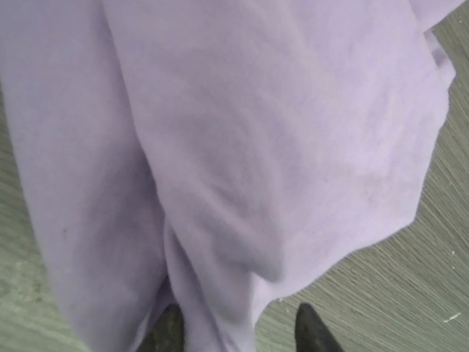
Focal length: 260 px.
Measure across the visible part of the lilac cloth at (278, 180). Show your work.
True span ≈ 17.0 cm
Edges: (21, 180), (423, 180)
Span in pixels = 423 − 21 = 402 px
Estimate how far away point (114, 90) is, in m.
0.082
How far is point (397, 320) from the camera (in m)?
0.194
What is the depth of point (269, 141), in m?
0.087
